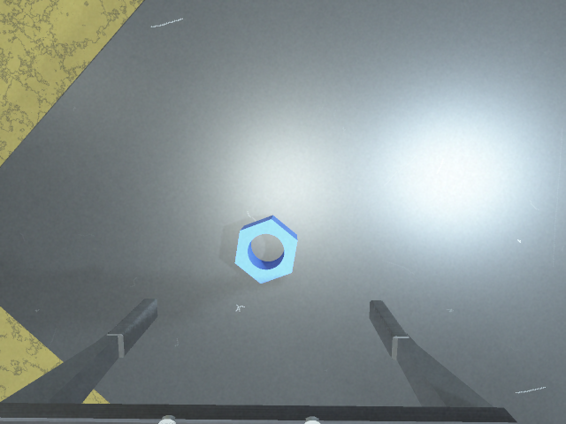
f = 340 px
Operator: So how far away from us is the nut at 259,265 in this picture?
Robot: 23.2 cm
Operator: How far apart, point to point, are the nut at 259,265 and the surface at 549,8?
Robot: 25.4 cm
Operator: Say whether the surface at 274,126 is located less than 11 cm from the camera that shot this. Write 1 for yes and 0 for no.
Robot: 0
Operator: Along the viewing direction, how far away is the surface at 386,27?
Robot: 22.4 cm
